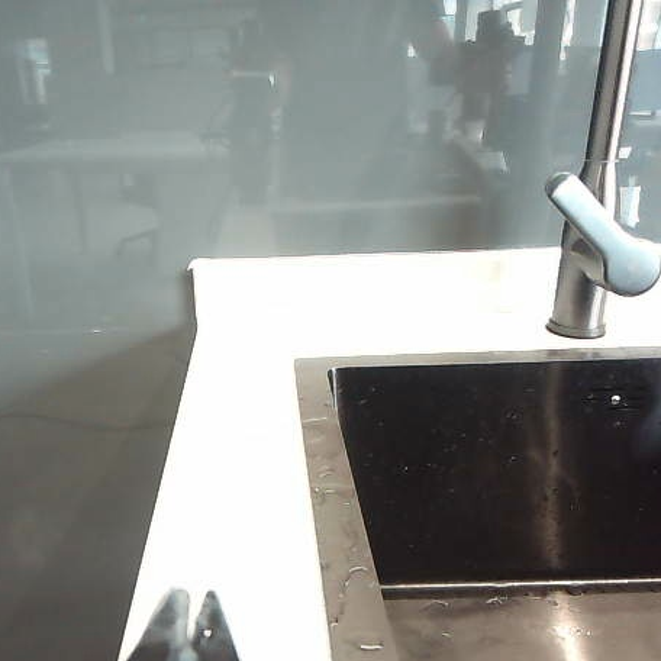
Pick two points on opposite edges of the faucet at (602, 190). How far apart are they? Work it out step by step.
True span ≈ 21.8 cm
Opposite edges: (601, 53), (604, 334)
Span in the image = √((604 - 601)² + (334 - 53)²) = 281 px
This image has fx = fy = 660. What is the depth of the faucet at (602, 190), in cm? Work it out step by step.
Distance from the camera = focal length · true span / span in the image = 660 · 21.8 / 281 = 51.2 cm
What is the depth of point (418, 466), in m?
0.508
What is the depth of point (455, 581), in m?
0.532
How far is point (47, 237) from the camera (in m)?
0.597
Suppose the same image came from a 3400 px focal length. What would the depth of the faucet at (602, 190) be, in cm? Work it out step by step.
Distance from the camera = focal length · true span / span in the image = 3400 · 21.8 / 281 = 263.8 cm
